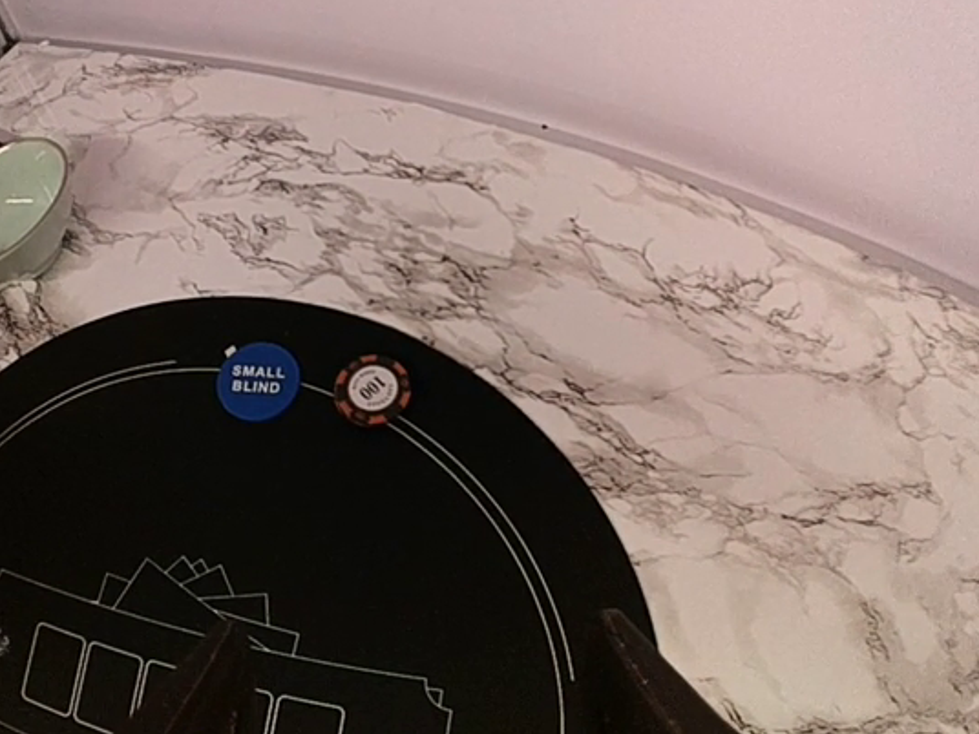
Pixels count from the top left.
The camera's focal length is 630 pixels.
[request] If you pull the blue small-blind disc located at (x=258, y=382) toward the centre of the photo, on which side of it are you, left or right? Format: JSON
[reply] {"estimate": "right"}
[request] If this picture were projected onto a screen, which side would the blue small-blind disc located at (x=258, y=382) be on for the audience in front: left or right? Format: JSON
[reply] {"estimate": "left"}
